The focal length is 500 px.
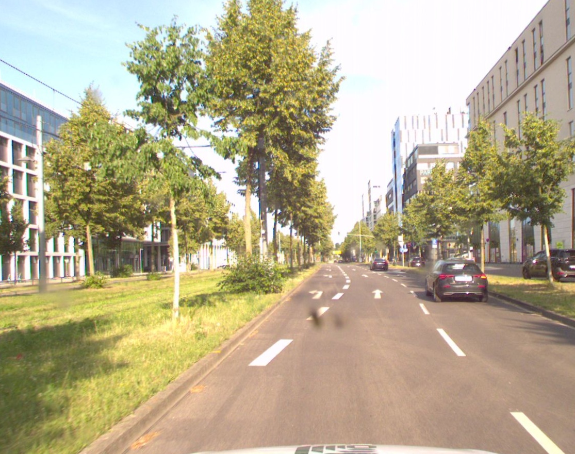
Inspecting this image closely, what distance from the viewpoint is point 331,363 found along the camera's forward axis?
7208 millimetres

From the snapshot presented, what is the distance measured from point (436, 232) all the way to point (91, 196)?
2579 centimetres

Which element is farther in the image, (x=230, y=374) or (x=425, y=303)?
(x=425, y=303)

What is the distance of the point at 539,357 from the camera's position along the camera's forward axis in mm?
7180

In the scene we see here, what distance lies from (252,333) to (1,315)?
10.3m

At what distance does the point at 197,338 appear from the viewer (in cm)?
839

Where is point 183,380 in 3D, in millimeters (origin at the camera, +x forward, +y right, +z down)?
(5848, -1176, 1765)

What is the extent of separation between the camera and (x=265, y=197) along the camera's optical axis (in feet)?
91.8

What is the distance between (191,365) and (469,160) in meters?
25.2

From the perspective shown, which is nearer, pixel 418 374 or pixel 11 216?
pixel 418 374

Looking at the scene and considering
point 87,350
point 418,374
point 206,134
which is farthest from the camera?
point 206,134

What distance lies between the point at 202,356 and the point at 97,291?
22571 millimetres

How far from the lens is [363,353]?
313 inches

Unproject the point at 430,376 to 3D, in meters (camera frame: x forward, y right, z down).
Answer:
(6.19, 1.86, 1.91)

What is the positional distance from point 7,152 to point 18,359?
6239cm

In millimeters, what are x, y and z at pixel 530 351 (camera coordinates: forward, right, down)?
(7765, 3996, 2008)

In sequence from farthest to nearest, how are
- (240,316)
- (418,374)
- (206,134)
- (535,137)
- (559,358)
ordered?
1. (535,137)
2. (240,316)
3. (206,134)
4. (559,358)
5. (418,374)

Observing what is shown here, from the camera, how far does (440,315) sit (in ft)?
41.9

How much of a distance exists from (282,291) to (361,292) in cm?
346

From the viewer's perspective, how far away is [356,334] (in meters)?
10.0

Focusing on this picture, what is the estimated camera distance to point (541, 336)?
30.1 ft

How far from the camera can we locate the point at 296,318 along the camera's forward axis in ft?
42.5

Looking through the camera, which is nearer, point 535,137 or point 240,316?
point 240,316
